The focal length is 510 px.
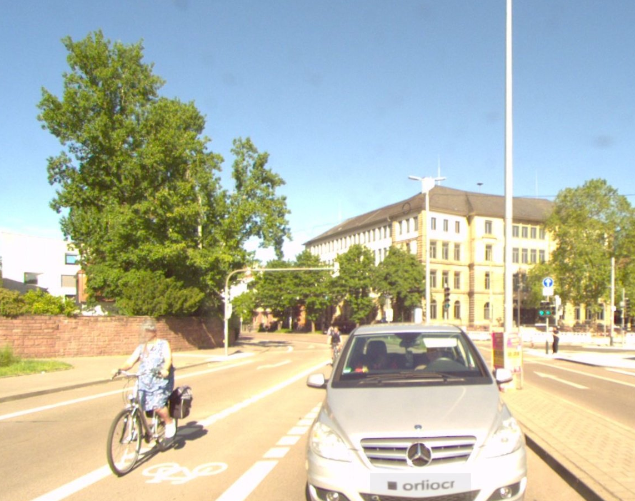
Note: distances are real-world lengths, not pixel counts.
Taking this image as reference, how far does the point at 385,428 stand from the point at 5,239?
91.1 meters

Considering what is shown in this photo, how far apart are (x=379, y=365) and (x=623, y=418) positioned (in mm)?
5444

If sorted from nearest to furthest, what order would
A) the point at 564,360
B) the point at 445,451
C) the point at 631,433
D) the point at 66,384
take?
the point at 445,451
the point at 631,433
the point at 66,384
the point at 564,360

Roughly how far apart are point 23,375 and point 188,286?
1676cm

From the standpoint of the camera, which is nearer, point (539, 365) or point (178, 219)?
point (539, 365)

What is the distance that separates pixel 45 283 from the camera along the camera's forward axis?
84479mm

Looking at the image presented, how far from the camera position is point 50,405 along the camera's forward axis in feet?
42.1

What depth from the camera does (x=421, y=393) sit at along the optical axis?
13.8 ft

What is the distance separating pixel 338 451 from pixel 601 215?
7281 centimetres

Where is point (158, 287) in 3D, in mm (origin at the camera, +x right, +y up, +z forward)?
(-9526, -2521, 33710)

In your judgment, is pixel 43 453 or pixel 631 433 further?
pixel 43 453

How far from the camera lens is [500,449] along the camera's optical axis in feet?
11.7

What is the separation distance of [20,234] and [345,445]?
9102cm

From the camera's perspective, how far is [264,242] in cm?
3795

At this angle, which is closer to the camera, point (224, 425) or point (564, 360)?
point (224, 425)

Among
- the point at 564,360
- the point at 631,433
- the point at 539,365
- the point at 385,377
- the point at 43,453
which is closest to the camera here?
the point at 385,377

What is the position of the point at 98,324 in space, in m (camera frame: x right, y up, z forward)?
(-11.53, -4.23, 29.53)

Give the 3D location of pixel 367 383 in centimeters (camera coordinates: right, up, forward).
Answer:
(61, -152, 562)

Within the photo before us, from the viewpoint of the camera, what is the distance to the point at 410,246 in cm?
7878

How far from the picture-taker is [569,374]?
1577cm

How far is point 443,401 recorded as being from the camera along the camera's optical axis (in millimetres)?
4087

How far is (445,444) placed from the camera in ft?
11.1

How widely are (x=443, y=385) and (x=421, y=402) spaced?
648 mm
